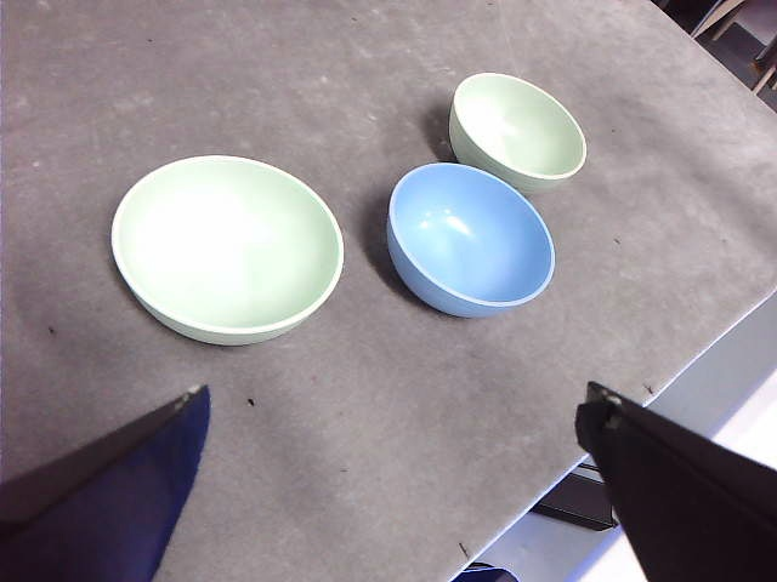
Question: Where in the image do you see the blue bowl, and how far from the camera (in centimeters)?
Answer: (472,238), 48 cm

